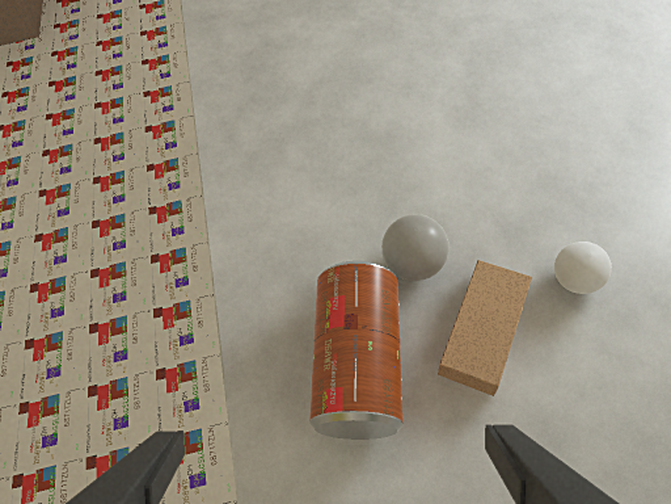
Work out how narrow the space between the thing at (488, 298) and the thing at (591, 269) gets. 2 centimeters
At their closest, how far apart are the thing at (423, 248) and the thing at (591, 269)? 9 centimeters
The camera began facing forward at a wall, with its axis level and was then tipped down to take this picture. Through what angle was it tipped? 58 degrees
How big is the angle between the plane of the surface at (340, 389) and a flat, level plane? 16 degrees
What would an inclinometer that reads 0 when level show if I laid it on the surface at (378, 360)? 31 degrees
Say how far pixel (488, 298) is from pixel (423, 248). 7 centimeters
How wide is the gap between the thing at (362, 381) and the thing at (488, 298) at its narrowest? 3 centimeters
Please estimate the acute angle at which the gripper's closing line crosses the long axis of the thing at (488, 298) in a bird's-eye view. 65 degrees
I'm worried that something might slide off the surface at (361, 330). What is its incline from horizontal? 9 degrees
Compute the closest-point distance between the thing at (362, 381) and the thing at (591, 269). 13 centimeters
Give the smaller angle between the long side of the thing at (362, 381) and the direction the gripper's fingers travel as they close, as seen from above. 87 degrees
